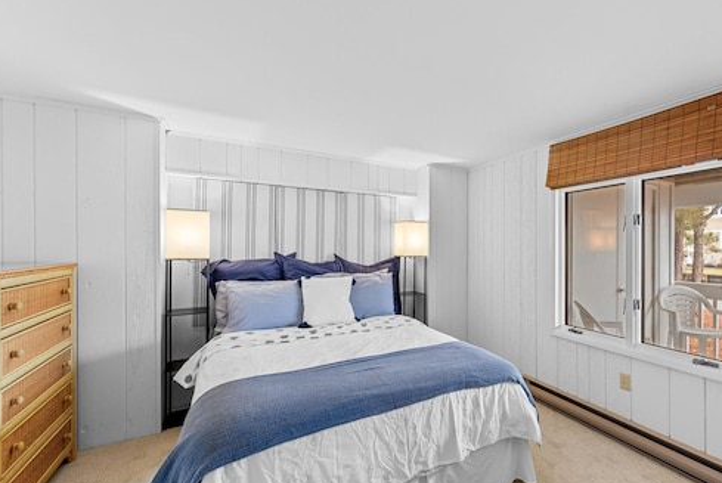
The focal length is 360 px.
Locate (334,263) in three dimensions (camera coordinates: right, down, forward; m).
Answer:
(-0.23, 0.23, 3.62)

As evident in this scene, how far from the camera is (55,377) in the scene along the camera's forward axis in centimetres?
236

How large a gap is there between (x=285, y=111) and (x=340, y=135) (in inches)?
22.7

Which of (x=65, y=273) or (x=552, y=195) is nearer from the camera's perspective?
(x=65, y=273)

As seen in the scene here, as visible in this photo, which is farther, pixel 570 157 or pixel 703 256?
pixel 570 157

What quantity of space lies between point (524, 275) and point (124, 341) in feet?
10.9

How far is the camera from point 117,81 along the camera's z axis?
2357 millimetres

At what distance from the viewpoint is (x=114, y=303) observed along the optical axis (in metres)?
2.78

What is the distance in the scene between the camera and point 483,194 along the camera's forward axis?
12.8 feet

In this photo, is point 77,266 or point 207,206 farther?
point 207,206

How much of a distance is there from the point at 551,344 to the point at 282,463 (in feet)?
8.40

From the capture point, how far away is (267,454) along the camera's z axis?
1.44m

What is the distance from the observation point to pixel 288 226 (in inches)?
142

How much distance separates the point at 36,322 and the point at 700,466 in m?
3.88

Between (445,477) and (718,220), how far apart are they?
230cm

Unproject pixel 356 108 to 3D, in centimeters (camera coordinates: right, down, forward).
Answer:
(-1, -90, 257)

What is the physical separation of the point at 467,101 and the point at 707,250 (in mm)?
1845

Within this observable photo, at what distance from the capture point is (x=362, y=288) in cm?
322

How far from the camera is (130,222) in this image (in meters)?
2.84

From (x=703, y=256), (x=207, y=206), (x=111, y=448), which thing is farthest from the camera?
(x=207, y=206)

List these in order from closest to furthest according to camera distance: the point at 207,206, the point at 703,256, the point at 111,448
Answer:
the point at 703,256 < the point at 111,448 < the point at 207,206

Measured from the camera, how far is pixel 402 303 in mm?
3966

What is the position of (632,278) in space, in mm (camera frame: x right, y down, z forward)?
(2020, 273, 2450)
